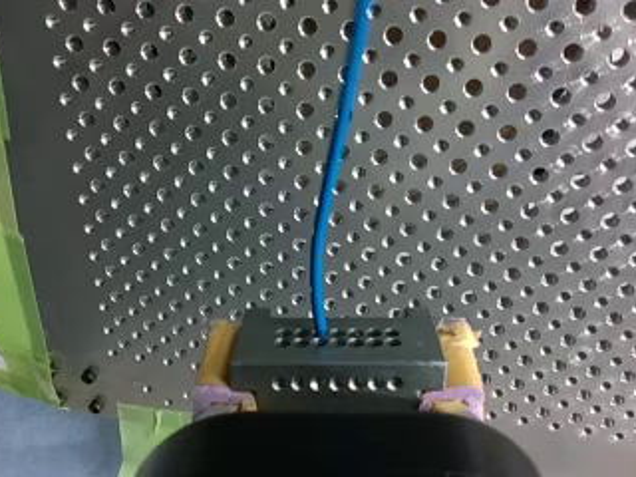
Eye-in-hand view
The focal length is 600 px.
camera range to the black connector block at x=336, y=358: 11.2 centimeters
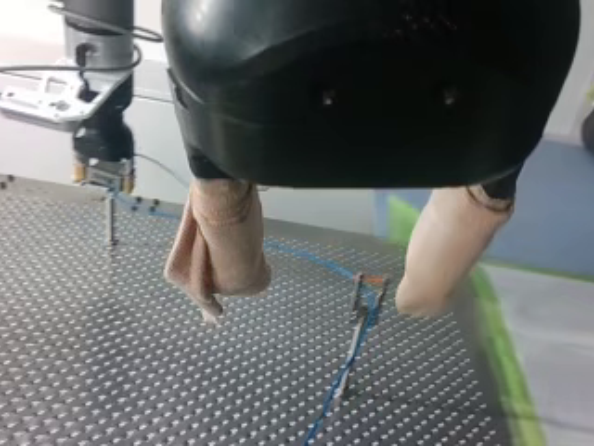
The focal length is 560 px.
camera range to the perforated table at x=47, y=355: 62.7 centimeters
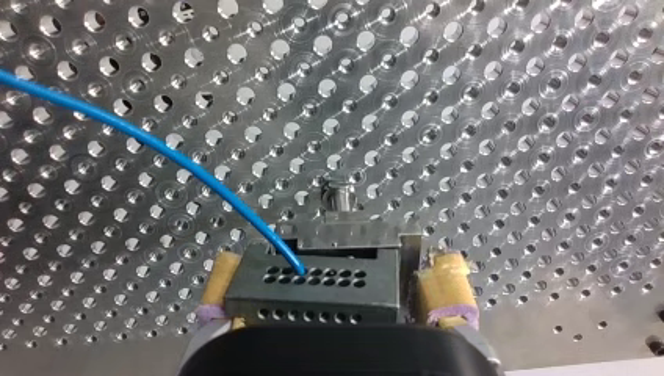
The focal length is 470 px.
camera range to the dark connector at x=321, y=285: 11.2 centimeters
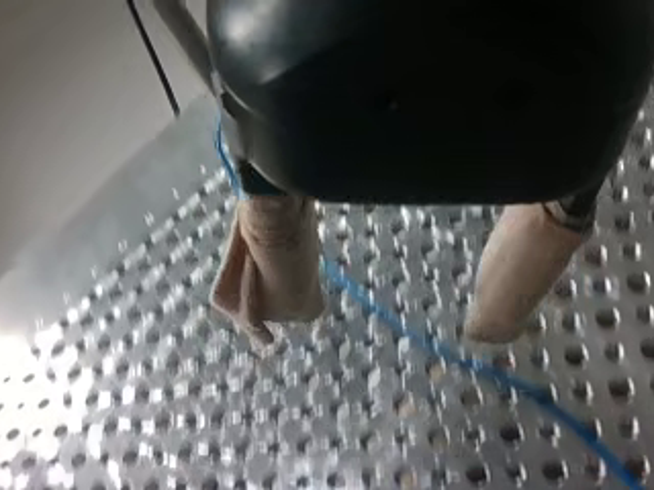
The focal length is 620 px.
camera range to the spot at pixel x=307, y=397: 27.2 centimeters
